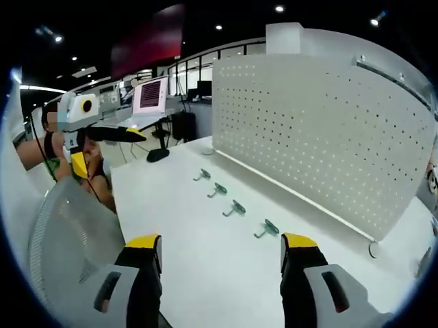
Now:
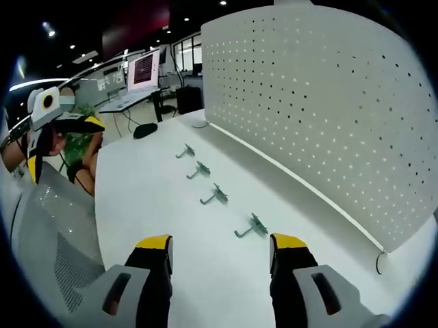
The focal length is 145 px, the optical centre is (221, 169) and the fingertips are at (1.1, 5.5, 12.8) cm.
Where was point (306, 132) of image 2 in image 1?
[300, 156]
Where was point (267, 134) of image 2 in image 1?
[269, 160]
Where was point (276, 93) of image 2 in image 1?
[275, 125]
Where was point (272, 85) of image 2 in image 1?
[271, 116]
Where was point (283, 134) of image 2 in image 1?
[282, 159]
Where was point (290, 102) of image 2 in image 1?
[287, 133]
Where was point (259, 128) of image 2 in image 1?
[262, 155]
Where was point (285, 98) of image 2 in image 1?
[282, 129]
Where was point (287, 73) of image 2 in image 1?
[285, 104]
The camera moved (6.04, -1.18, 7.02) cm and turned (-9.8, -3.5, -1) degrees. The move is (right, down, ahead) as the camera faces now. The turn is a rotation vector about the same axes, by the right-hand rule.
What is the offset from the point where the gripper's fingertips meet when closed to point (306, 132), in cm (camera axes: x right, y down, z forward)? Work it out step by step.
Same point in image 1: (300, 156)
Lens distortion: too large to triangulate
Estimated depth ≈ 23.3 cm
Right of the camera ≈ 16.2 cm
Down from the camera ≈ -6.9 cm
Offset = (right, down, depth) - fingertips = (16.2, -6.9, 23.3) - (1.1, 5.5, 12.8) = (15.1, -12.4, 10.5) cm
If I closed now, would that point be between the fingertips? no
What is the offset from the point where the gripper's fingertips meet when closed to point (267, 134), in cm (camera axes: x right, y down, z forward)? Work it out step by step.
Same point in image 1: (269, 160)
Lens distortion: small
With the camera's turn undone = (269, 160) rotated by (9.8, 3.5, 1) degrees = (281, 135)
Parallax in x = 281 - 267 = 14 px
Pixels from centre = 281 - 221 = 60 px
Depth = (focal length × move right - pixels from centre × move ahead) / parallax = (145 × 6.04 - 60 × 7.02) / 14 = (875.8 - 421.2) / 14 = 454.6 / 14 = 32.5 cm
Right of the camera ≈ 11.1 cm
Down from the camera ≈ -8.3 cm
Offset = (right, down, depth) - fingertips = (11.1, -8.3, 32.5) - (1.1, 5.5, 12.8) = (10.0, -13.8, 19.7) cm
If I closed now, would that point be between the fingertips? no
